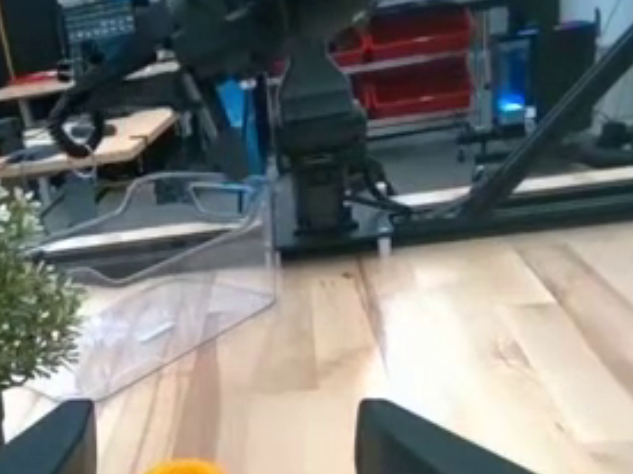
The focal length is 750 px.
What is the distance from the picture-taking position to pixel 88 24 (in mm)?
4326

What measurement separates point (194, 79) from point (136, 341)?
0.767 ft

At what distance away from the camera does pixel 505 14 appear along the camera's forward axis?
14.566 feet

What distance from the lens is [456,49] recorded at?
4.523 metres

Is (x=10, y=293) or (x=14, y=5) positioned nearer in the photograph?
(x=10, y=293)

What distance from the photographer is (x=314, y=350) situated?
0.578 meters

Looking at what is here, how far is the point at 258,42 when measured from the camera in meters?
0.501

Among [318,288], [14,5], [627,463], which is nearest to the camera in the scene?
[627,463]

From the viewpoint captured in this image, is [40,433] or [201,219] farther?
[201,219]

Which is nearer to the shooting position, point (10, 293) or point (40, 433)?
point (40, 433)

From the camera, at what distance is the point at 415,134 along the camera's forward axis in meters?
4.627

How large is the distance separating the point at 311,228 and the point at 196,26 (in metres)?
0.329

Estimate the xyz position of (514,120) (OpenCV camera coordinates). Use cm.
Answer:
(103.8, -61.8, 442.8)

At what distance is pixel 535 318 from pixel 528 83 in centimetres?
402.1

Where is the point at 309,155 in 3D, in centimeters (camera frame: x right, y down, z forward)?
(-1.0, -7.9, 75.2)

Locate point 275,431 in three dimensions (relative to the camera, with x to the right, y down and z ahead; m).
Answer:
(-0.027, 0.125, 0.475)

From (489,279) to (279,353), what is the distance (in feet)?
0.681

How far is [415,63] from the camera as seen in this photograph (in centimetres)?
452.9

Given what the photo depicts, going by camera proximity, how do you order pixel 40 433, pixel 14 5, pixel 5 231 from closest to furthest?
1. pixel 40 433
2. pixel 5 231
3. pixel 14 5

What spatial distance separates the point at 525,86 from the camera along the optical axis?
14.520 ft

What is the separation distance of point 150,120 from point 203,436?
6.940 ft

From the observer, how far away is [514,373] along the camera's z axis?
1.723 ft

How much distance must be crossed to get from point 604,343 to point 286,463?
0.811 ft
